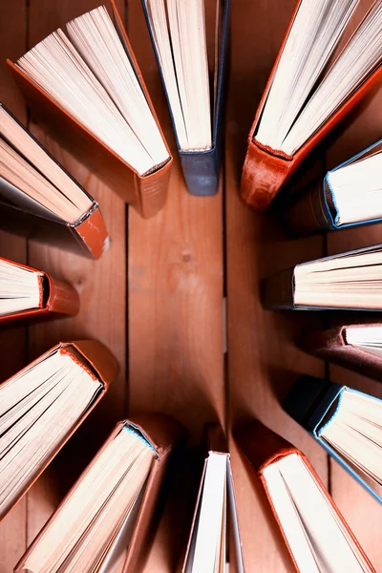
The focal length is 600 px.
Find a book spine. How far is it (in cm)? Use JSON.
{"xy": [264, 175], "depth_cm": 55.2}
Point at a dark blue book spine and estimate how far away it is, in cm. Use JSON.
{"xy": [311, 401], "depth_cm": 56.4}
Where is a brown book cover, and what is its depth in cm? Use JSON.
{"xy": [309, 211], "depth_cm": 54.9}
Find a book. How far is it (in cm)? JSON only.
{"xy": [301, 504], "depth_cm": 50.6}
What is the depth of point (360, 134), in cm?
65.9
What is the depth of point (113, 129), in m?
0.531
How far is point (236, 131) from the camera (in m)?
0.666
